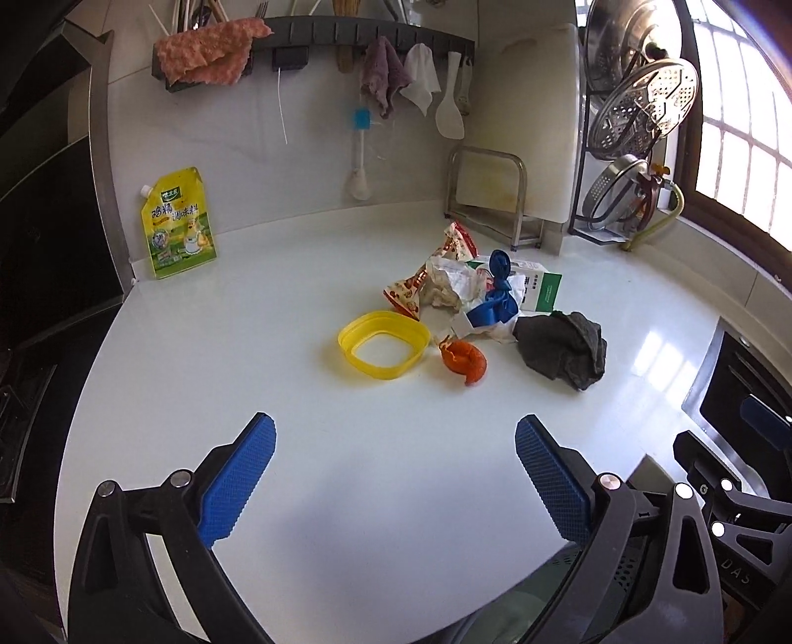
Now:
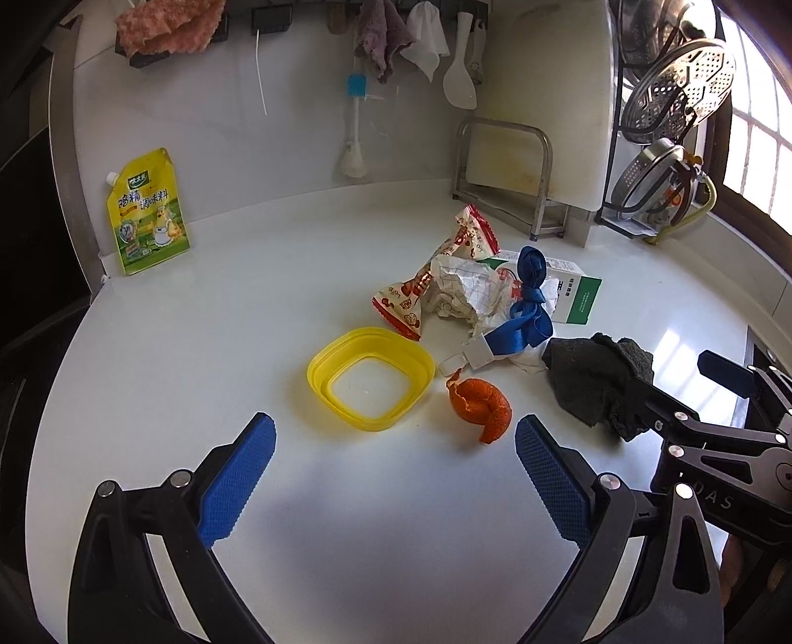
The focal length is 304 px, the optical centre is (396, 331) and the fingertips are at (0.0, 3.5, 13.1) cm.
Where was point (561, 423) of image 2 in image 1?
[527, 377]
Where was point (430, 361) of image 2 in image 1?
[427, 333]
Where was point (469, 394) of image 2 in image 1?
[455, 350]
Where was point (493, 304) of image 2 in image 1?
[473, 293]
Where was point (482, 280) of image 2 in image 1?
[463, 275]
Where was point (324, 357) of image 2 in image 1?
[350, 330]
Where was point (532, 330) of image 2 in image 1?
[502, 309]
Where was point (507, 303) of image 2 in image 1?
[483, 292]
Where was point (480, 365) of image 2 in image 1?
[463, 336]
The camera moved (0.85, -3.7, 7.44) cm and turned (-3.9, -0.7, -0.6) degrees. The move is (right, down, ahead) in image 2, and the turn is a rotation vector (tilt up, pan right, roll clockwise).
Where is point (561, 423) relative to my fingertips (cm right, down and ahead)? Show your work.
Match in image 1: (527, 377)
Lens distortion: too large to triangulate
Estimated depth ≈ 17.5 cm
Right of the camera ≈ 11.0 cm
Down from the camera ≈ 6.2 cm
From the fingertips = (right, down, depth) - fingertips = (11.0, 6.2, 17.5) - (0.0, 3.5, 13.1) = (11.0, 2.7, 4.4) cm
Is that point where the fingertips would close? no
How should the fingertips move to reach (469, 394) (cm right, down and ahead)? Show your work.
Match in image 1: (455, 350)
Lens distortion: small
With the camera's turn undone = (455, 350) rotated by (3.9, 0.7, 0.6) degrees = (459, 330)
Shift in y = 330 - 394 = -64 px
Pixels from centre = 330 - 331 = -1 px
Depth = (focal length × move down - pixels from centre × move ahead) / shift = (304 × (-3.7) - (-1) × 7.44) / (-64) = (-1124.8 - (-7.44)) / (-64) = -1117.36 / (-64) = 17.5 cm
Right of the camera ≈ 4.3 cm
Down from the camera ≈ 3.7 cm
From the fingertips = (right, down, depth) - fingertips = (4.3, 3.7, 17.5) - (0.0, 3.5, 13.1) = (4.3, 0.2, 4.4) cm
Is that point where the fingertips would close? no
